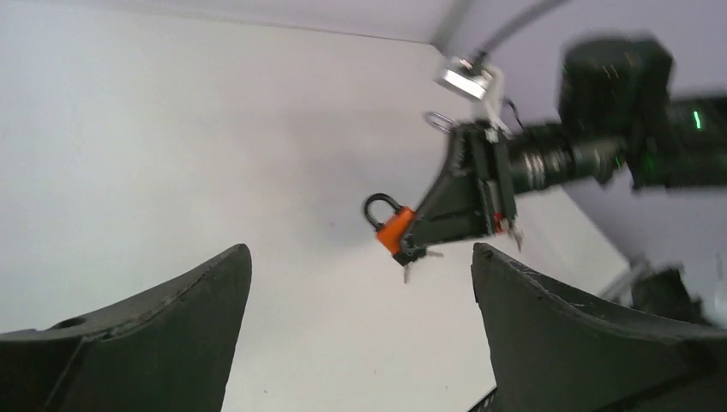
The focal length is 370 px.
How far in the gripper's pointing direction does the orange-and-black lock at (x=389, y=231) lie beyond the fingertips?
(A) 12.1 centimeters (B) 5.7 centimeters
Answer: (A)
